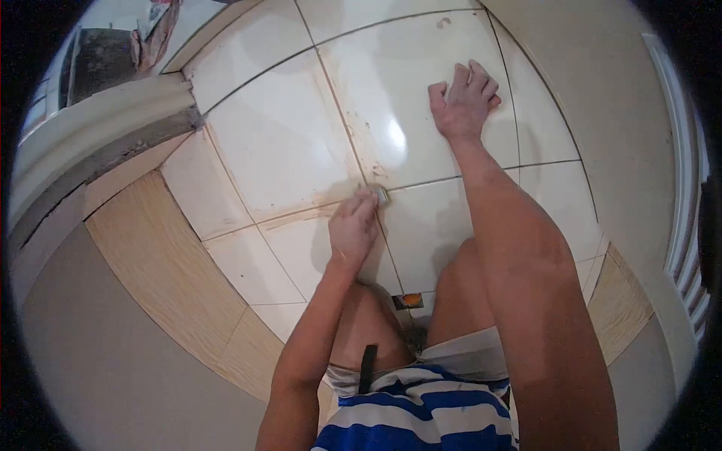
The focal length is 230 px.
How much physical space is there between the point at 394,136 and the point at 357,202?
0.133 meters

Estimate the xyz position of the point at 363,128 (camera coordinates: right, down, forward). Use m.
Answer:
(0.001, -0.184, 0.373)

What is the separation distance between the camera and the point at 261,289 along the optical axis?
68.8cm

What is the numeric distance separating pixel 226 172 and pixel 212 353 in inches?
21.81

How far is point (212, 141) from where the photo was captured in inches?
16.43

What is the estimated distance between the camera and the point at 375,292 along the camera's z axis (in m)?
0.524

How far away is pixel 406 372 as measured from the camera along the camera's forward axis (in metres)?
0.364

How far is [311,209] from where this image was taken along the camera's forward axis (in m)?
0.489

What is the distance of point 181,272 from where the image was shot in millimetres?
526

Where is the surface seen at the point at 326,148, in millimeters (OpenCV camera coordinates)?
(-68, -159, 407)

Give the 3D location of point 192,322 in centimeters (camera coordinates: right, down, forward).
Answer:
(-51.6, 26.8, 52.4)

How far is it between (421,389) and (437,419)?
91mm

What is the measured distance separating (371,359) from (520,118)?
1.780 ft

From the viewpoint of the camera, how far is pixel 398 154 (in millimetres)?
391

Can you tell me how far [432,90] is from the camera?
29.6cm

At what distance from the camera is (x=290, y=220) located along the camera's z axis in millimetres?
517
